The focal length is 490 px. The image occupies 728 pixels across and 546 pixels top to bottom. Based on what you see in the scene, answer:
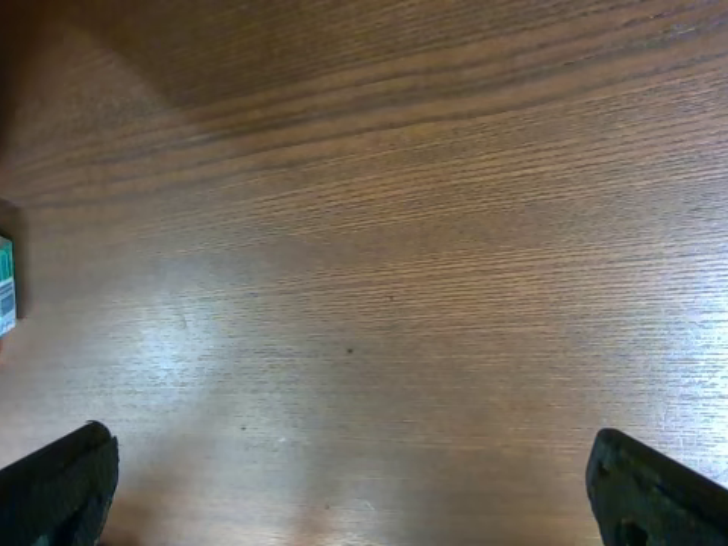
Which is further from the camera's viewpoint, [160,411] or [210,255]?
[160,411]

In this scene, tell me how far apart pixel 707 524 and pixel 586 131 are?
0.547 ft

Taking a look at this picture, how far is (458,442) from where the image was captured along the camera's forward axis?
28.1 centimetres

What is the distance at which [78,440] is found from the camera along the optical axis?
8.3 cm

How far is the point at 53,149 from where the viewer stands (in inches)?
11.17

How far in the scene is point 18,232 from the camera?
32.0cm

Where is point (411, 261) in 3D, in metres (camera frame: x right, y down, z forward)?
(0.023, -0.006, 0.245)

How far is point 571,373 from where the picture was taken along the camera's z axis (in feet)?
0.80

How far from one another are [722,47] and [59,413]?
473 millimetres

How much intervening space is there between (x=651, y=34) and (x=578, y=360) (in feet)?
0.47

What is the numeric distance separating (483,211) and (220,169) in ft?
0.44

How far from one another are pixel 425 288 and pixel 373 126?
8.3cm

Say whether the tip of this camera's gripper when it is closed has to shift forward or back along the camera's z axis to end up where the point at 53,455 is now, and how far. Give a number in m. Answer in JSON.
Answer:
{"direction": "back", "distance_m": 0.019}

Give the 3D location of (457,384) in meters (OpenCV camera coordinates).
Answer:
(0.050, 0.060, 0.266)

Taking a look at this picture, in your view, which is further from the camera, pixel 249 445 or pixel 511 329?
pixel 249 445

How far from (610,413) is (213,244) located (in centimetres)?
22.7

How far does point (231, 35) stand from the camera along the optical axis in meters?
0.23

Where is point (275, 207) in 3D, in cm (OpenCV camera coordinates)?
(-4.6, -3.4, 25.5)

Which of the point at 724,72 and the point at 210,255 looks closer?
the point at 724,72

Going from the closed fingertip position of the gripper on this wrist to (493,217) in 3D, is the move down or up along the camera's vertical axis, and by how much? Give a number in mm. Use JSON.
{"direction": "up", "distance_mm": 60}

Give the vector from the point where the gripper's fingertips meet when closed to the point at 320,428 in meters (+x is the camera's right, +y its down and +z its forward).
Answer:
(-0.025, 0.063, 0.214)

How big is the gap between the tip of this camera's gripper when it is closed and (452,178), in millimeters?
155

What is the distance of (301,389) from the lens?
0.30 metres

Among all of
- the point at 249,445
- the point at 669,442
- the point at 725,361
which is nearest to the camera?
the point at 725,361

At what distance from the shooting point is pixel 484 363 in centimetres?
25.6

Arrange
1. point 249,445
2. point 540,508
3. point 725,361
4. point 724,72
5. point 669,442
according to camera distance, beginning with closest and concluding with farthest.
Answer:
point 724,72 < point 725,361 < point 669,442 < point 540,508 < point 249,445

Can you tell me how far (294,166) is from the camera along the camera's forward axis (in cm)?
24.3
